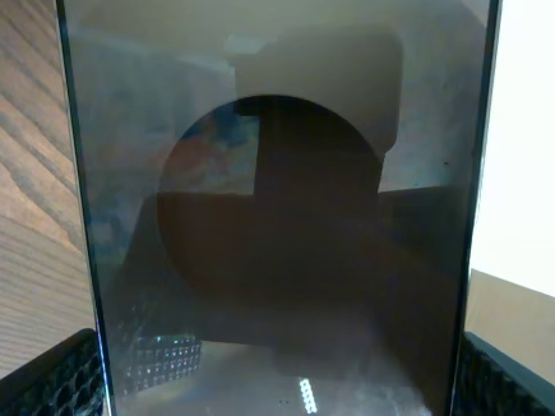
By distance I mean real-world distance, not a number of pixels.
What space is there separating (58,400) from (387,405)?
6.7 centimetres

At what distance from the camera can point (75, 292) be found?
0.269 metres

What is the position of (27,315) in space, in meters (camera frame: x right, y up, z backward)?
(-0.149, -0.064, -0.246)

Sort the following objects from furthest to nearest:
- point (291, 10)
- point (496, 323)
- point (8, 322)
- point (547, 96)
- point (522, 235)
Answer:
point (496, 323)
point (522, 235)
point (547, 96)
point (8, 322)
point (291, 10)

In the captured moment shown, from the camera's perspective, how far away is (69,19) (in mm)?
73

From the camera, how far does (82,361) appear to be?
83 millimetres

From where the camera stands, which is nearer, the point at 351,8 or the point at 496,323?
the point at 351,8

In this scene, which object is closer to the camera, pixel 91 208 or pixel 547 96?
pixel 91 208

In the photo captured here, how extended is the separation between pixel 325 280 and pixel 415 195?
0.081 ft

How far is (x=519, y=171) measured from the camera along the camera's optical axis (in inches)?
20.93

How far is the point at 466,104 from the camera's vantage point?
0.076m

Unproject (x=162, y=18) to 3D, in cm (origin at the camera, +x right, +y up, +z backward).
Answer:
(-2.0, 3.3, -7.3)

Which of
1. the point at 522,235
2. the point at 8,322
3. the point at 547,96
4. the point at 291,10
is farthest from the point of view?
the point at 522,235

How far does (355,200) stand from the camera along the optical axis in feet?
0.265

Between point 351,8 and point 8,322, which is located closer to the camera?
point 351,8

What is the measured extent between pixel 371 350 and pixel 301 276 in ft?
0.074

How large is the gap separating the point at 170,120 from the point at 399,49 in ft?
0.143

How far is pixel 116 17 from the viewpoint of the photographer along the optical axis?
0.239 ft

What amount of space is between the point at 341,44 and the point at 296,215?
0.033 metres

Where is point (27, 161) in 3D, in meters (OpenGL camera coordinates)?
(-0.132, 0.025, -0.218)

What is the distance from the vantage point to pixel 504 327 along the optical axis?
2.567 ft

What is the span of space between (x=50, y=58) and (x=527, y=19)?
1.227 feet

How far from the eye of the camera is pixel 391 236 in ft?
0.271
